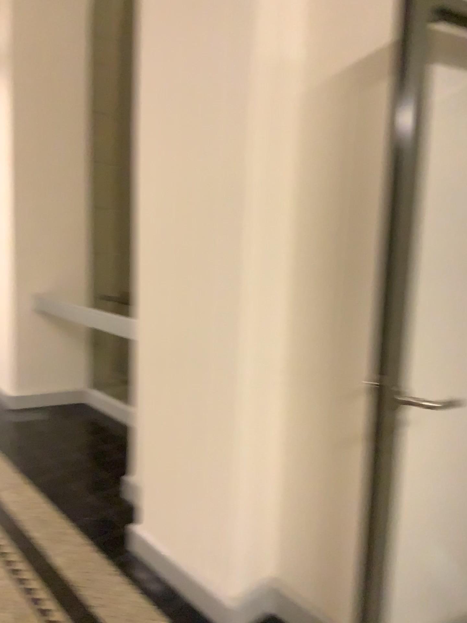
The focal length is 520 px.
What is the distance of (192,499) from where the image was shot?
2.12 m

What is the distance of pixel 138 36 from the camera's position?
7.30 ft

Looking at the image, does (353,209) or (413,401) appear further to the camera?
(353,209)

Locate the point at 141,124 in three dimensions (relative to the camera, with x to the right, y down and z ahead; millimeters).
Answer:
(-403, -800, 2246)

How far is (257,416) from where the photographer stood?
1.91m

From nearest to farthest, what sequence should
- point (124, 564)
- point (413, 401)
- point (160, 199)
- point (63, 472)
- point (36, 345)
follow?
point (413, 401)
point (160, 199)
point (124, 564)
point (63, 472)
point (36, 345)

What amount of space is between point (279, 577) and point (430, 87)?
1.82 metres

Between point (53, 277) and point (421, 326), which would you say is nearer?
point (421, 326)

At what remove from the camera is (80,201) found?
4.40 meters

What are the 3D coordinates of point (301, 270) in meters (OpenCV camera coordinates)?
(0.25, -0.15, 1.91)

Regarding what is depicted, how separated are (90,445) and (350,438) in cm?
236

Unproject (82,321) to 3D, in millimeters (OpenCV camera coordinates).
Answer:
(-1060, 81, 3635)

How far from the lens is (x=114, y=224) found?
461cm

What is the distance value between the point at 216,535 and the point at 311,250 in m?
1.15

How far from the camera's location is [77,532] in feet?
8.43

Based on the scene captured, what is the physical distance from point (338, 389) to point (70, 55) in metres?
3.71

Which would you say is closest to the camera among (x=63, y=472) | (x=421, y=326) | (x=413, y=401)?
(x=413, y=401)

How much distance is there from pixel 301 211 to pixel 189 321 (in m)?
0.61

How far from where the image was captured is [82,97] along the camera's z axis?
4277mm

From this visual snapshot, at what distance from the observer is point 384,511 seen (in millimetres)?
1468

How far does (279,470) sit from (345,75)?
1.45m

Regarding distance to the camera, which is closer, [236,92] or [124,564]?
[236,92]

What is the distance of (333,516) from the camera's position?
6.09ft
